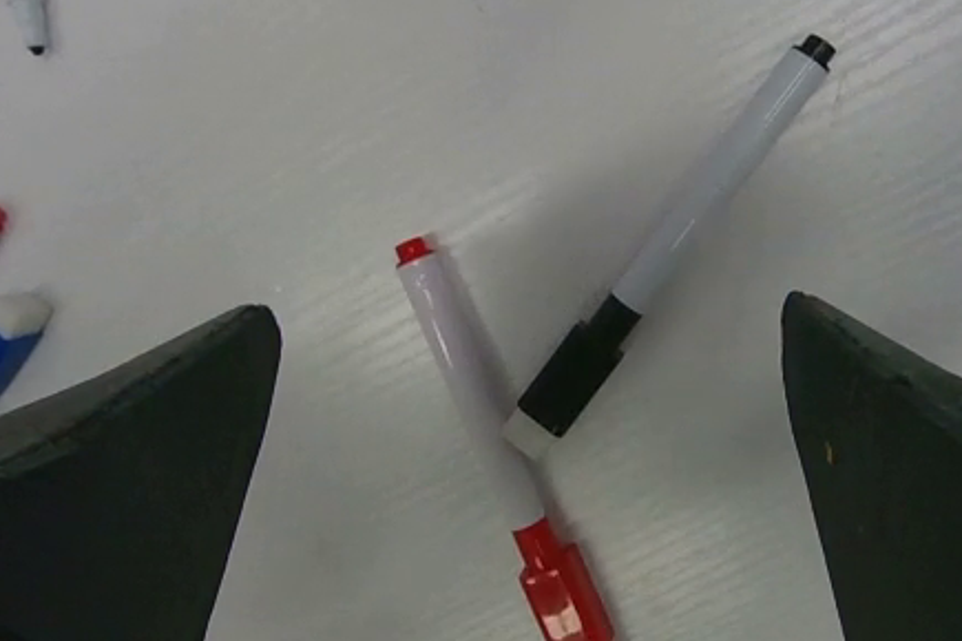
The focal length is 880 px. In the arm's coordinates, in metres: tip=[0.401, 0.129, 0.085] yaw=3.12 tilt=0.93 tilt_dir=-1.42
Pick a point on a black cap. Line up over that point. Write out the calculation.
Black cap: pixel (810, 47)
Going straight down, the gripper lands at: (589, 300)
Gap right in the picture ≈ 0.051 m
Gap up in the picture ≈ 0.054 m
Picture right, in the arm's axes = (cos(yaw), sin(yaw)) = (cos(3.12), sin(3.12)) = (-1.000, 0.022)
Picture up, in the arm's axes = (-sin(yaw), cos(yaw)) = (-0.022, -1.000)
Move = gap right × picture right + gap up × picture up = 0.051 × (-1.000, 0.022) + 0.054 × (-0.022, -1.000) = (-0.052, -0.053) m
Target = tip + move = (0.401, 0.129) + (-0.052, -0.053) = (0.349, 0.076) m
Distance to move = √((-0.052)² + (-0.053)²) = 0.074 m
Lined up already (within 0.02 m)? 0.074 ≥ 0.02, so no
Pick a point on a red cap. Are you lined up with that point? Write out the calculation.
Red cap: pixel (560, 589)
Going straight down, the gripper lands at: (589, 300)
Gap right in the picture ≈ -0.006 m
Gap up in the picture ≈ -0.064 m
Picture right, in the arm's axes = (cos(yaw), sin(yaw)) = (cos(3.12), sin(3.12)) = (-1.000, 0.022)
Picture up, in the arm's axes = (-sin(yaw), cos(yaw)) = (-0.022, -1.000)
Move = gap right × picture right + gap up × picture up = -0.006 × (-1.000, 0.022) + (-0.064) × (-0.022, -1.000) = (0.007, 0.064) m
Target = tip + move = (0.401, 0.129) + (0.007, 0.064) = (0.408, 0.193) m
Distance to move = √(0.007² + 0.064²) = 0.064 m
Lined up (within 0.02 m)? 0.064 ≥ 0.02, so no
